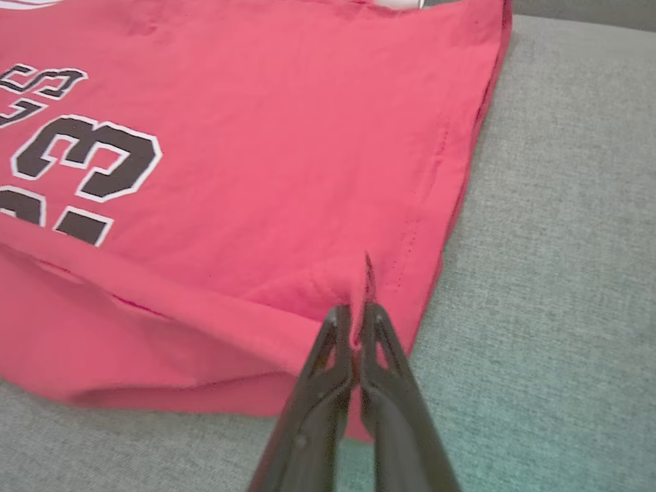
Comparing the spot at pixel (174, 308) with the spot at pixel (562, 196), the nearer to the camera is the spot at pixel (174, 308).
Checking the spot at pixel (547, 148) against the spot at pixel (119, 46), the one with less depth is the spot at pixel (547, 148).
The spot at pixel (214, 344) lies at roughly 13.5 cm from the camera.
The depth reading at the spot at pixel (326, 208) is 17.0 cm.
